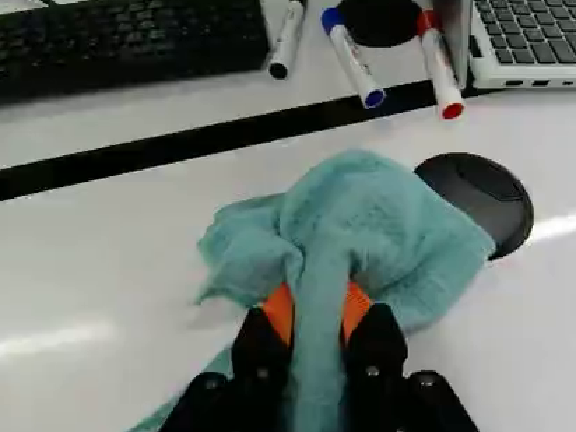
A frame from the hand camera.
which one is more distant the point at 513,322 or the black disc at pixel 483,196 Farther: the black disc at pixel 483,196
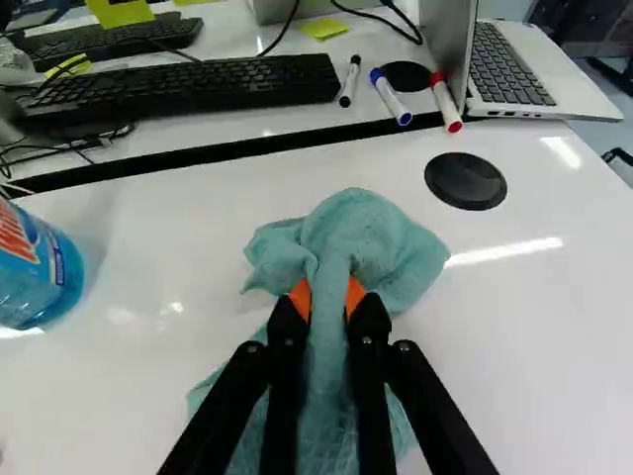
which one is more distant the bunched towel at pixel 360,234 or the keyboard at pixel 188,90 Farther: the keyboard
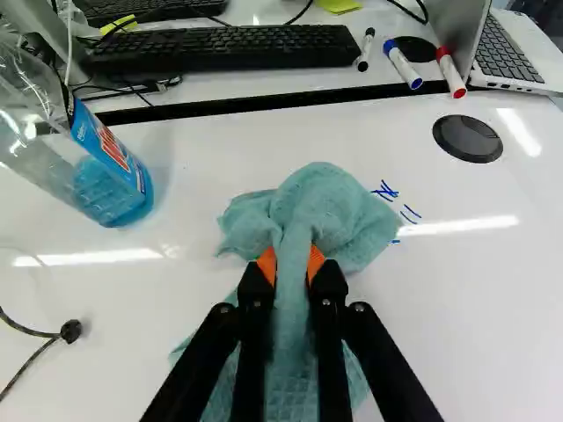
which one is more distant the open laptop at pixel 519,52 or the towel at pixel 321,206 Farther: the open laptop
